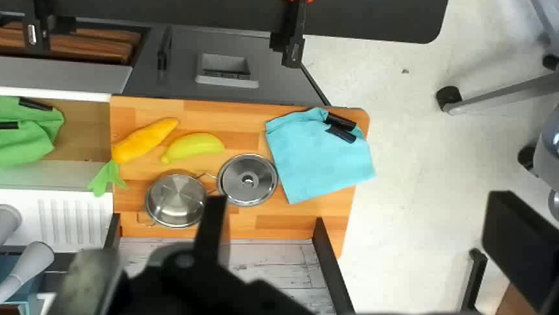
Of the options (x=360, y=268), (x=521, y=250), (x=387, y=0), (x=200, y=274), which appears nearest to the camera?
(x=200, y=274)

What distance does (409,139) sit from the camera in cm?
135.7

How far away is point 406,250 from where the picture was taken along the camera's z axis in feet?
5.04

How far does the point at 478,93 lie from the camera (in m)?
1.32

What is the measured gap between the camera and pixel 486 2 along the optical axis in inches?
47.79

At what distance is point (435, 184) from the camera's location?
4.696ft

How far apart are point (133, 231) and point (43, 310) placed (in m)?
0.17

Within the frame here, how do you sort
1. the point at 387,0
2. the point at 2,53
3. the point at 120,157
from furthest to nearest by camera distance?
the point at 2,53
the point at 120,157
the point at 387,0

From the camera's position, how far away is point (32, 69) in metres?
0.77

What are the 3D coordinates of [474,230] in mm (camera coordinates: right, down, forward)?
(628, 234, 1525)

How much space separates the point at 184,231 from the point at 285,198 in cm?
17.6

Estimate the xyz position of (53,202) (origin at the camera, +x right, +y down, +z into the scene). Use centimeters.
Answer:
(-35.9, 7.1, 75.4)

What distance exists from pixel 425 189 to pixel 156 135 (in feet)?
3.20

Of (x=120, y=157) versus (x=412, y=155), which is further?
(x=412, y=155)

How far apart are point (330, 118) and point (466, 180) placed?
0.89 meters

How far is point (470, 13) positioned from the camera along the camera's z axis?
48.15 inches

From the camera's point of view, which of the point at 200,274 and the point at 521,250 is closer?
the point at 200,274

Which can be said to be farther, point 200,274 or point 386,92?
point 386,92

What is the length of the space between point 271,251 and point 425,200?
82.2cm

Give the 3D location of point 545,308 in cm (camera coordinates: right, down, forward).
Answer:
(5.3, 3.0, 9.4)

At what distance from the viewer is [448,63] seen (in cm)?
127.3

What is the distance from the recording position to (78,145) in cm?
81.4

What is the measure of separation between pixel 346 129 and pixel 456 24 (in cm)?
70.5
